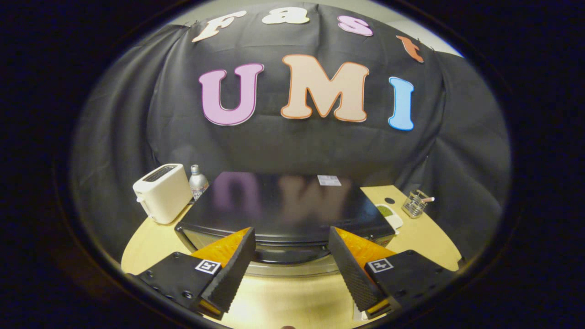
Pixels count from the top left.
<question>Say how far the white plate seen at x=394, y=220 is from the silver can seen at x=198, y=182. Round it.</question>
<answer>~68 centimeters</answer>
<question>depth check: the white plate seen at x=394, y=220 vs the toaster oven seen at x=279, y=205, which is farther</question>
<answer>the white plate</answer>
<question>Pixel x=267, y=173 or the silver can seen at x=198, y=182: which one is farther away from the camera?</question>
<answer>pixel x=267, y=173</answer>
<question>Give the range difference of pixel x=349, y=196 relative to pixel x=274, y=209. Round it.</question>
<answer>~5 centimeters</answer>
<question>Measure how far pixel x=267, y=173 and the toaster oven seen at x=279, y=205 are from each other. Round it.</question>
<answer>~43 centimeters</answer>
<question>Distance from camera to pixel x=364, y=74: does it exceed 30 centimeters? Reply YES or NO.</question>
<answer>YES</answer>
